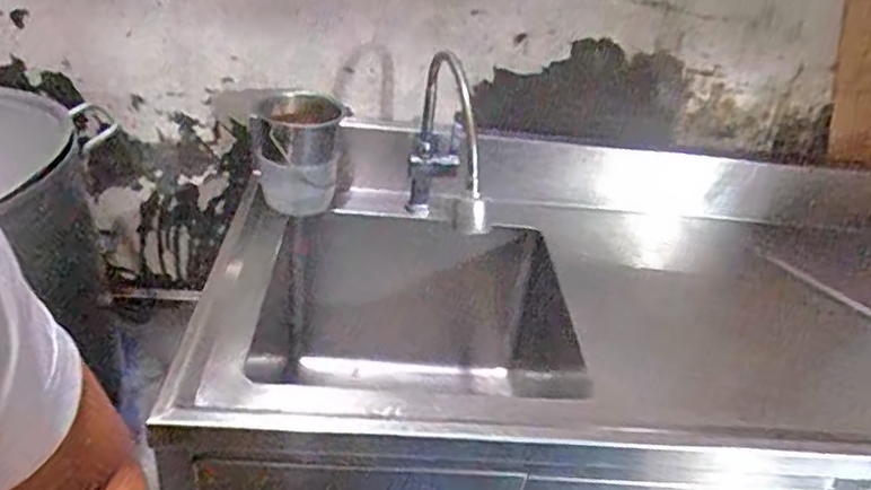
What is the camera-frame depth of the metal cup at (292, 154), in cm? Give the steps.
Edge pixels: (298, 90), (298, 217)
Actual size across the line of sight ≈ 20.4 cm
Size in pixels = 217 - 90 = 127 px
Focal length ≈ 700 px
Depth = focal length × actual size / size in pixels = 700 × 20.4 / 127 = 112.4 cm
